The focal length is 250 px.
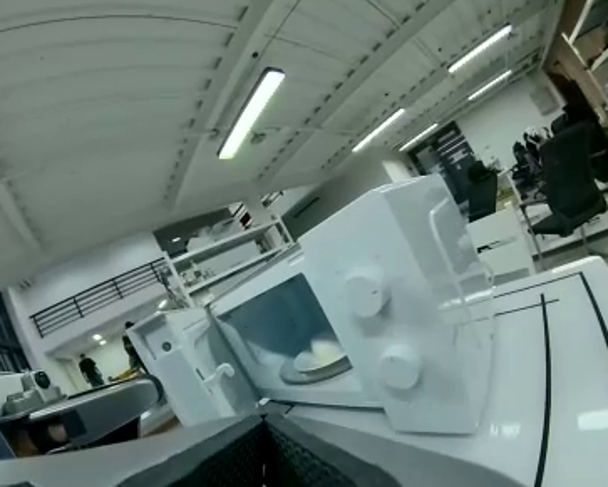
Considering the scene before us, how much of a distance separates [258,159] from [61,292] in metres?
5.38

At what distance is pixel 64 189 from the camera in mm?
1933

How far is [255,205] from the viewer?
437.3cm

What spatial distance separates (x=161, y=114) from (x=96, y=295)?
4.91 m

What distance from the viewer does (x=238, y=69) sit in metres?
2.00

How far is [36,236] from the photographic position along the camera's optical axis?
2019mm

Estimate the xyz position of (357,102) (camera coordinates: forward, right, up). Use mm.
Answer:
(3881, 867, 2211)

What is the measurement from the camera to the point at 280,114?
3.29 metres

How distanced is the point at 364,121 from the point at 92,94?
4.15 m

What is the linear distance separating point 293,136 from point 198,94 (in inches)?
78.10

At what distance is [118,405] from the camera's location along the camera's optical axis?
0.12 metres

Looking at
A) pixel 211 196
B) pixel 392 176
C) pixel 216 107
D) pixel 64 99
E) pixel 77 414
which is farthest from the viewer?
pixel 392 176

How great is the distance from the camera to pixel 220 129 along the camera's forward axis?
2750 millimetres

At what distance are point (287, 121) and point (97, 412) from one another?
3.88 meters

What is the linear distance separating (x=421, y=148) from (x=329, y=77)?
2619mm

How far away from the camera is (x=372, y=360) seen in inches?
9.13

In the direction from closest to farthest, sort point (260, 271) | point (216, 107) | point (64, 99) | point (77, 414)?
point (77, 414)
point (260, 271)
point (64, 99)
point (216, 107)

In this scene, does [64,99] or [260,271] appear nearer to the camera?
[260,271]

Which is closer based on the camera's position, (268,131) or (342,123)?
(268,131)

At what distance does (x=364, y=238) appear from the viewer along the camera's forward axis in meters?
0.21

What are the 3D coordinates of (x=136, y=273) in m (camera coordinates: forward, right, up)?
(5.281, -4.017, -0.610)

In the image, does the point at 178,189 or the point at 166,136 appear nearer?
the point at 166,136

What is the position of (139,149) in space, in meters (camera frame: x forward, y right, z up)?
(2.292, -1.649, 1.042)
